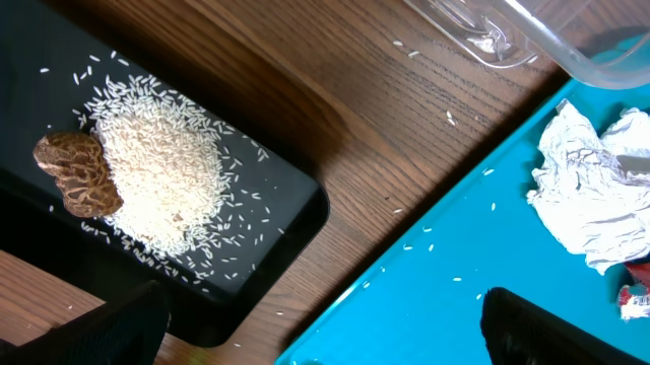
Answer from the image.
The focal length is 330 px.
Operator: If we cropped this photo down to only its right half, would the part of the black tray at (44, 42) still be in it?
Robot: no
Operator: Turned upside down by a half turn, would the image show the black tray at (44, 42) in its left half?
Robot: no
